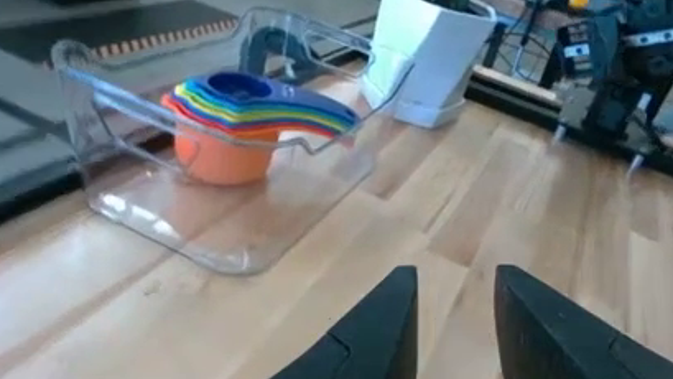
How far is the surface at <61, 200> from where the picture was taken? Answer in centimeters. 40.8
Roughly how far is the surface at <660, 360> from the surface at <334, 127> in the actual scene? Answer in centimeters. 40.5
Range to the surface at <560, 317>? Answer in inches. 3.0
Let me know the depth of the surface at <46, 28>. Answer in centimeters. 296.7
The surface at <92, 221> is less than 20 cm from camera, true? Nope
